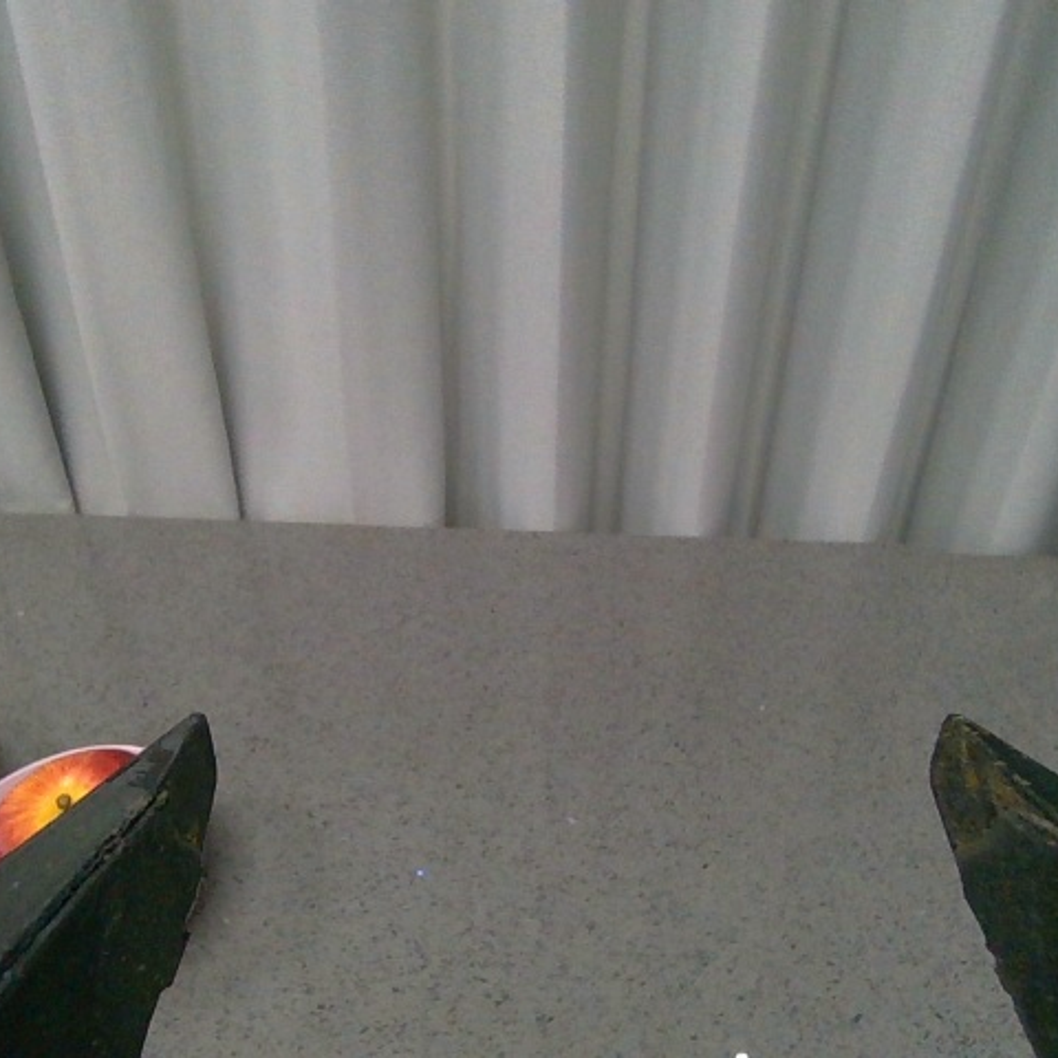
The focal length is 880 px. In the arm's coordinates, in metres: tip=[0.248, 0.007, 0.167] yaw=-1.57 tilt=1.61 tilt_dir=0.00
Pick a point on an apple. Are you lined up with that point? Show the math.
Apple: pixel (65, 781)
Where the gripper would land if it went straight down: below the picture
Error right in the picture ≈ -0.203 m
Error up in the picture ≈ 0.220 m
Picture right, in the arm's axes = (cos(yaw), sin(yaw)) = (cos(-1.57), sin(-1.57)) = (0.001, -1.000)
Picture up, in the arm's axes = (-sin(yaw), cos(yaw)) = (1.000, 0.001)
Move = error right · picture right + error up · picture up = -0.203 · (0.001, -1.000) + 0.220 · (1.000, 0.001) = (0.220, 0.203) m
Target = tip + move = (0.248, 0.007) + (0.220, 0.203) = (0.468, 0.210) m
Distance to move = √(0.220² + 0.203²) = 0.299 m
Lined up (within 0.02 m)? 0.299 ≥ 0.02, so no
